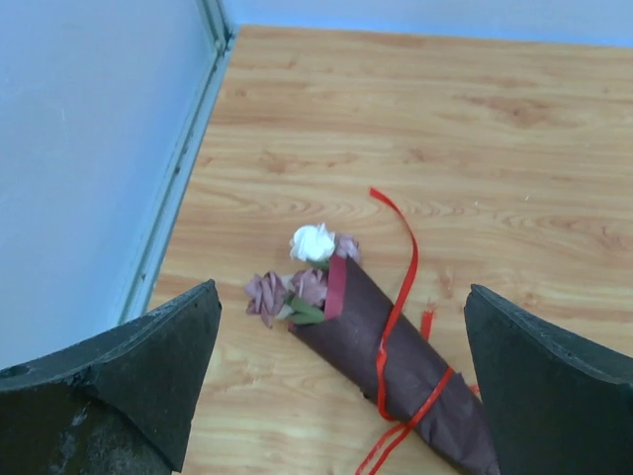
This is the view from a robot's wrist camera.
Tell me the distance from the viewpoint to point 487,38.
a: 919 millimeters b: 645 millimeters c: 318 millimeters d: 453 millimeters
b
Along the viewing direction, how far away is point 411,432?
a: 394 millimeters b: 221 millimeters
a
From where this photo was taken, how far away is point 262,113?
a: 600 millimeters b: 323 millimeters
a
Give me the depth of point 147,86.
a: 255 millimeters b: 120 millimeters c: 543 millimeters
c
What is the true 3D distance from point 142,398 to point 322,455?
a: 588 millimeters b: 345 millimeters
b
